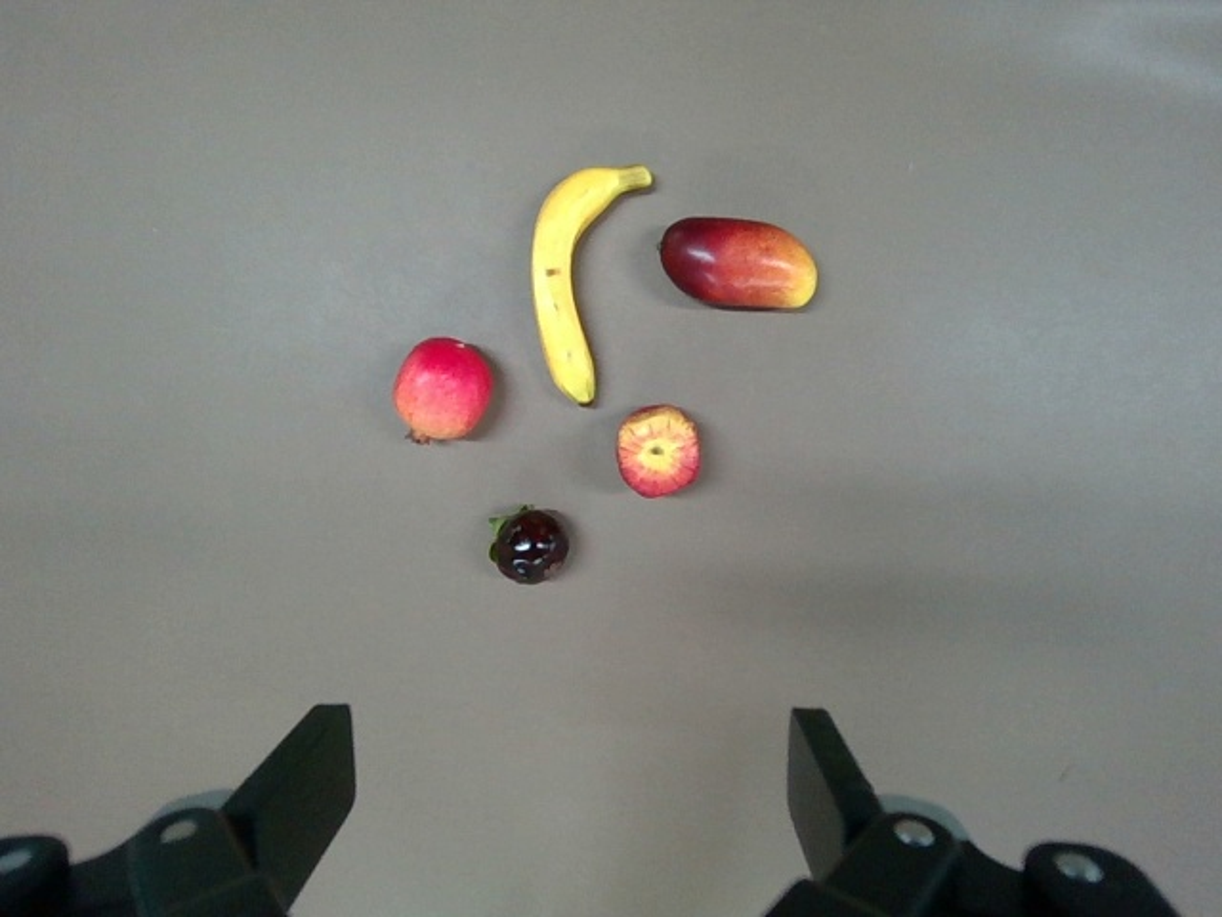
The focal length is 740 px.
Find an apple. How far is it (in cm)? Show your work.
Pixel: (659, 453)
Edge pixels: (658, 405), (658, 495)
Size in pixels = 495 - 405 = 90 px
Real size ~ 6.8 cm
Distance from the camera = focal length * real size / size in pixels = 740 * 6.8 / 90 = 55.9 cm
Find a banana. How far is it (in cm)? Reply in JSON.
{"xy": [558, 277], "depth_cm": 57.2}
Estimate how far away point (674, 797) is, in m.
0.655
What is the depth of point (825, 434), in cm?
61.2
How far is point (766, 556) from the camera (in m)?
0.626
